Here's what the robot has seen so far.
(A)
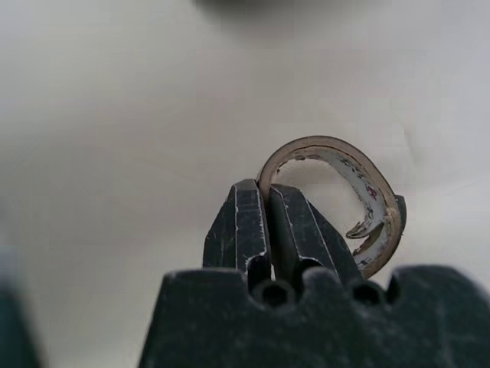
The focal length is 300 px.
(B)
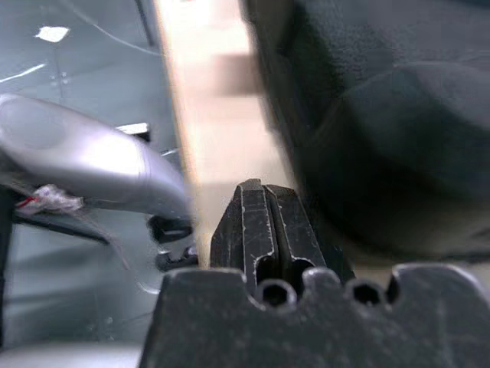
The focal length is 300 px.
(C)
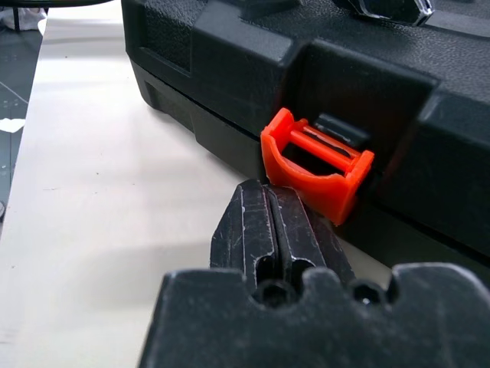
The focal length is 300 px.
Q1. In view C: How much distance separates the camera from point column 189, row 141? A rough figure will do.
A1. approx. 6 inches

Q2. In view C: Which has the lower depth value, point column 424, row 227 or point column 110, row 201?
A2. point column 424, row 227

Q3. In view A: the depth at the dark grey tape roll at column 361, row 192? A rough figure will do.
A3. approx. 5 inches

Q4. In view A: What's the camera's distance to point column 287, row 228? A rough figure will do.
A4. approx. 3 inches

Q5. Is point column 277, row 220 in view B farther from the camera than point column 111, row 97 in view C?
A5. no

